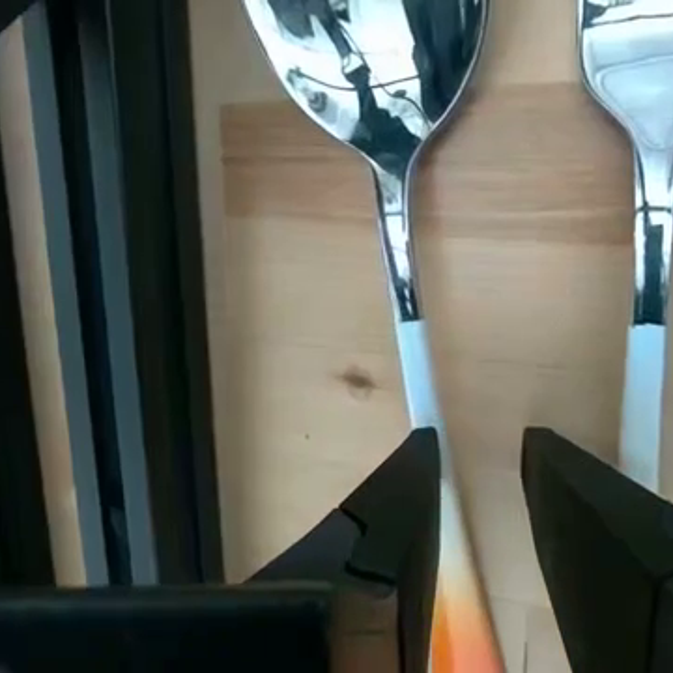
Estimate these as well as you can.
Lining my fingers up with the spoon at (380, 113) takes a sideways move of 0.7 inches left.
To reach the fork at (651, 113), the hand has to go right.
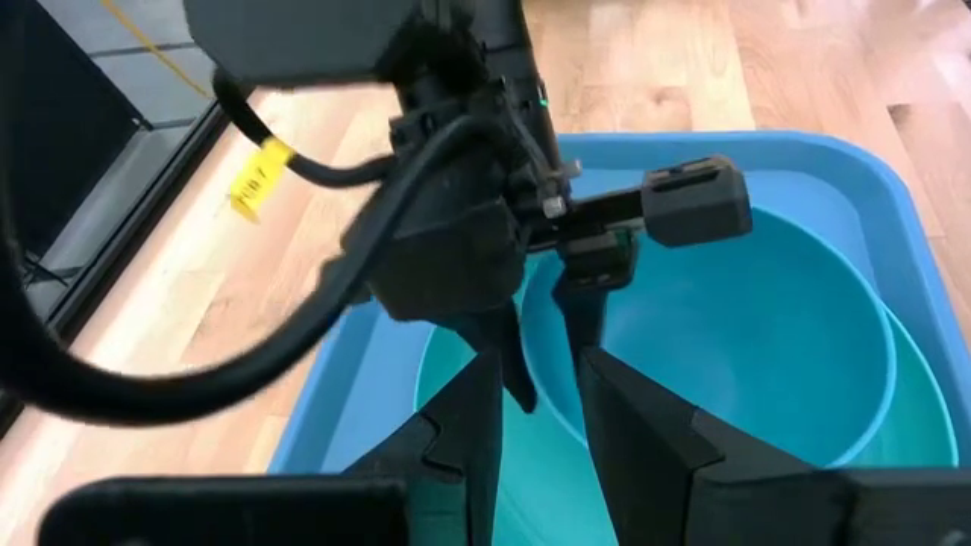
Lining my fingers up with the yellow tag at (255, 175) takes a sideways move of 3.9 inches left.
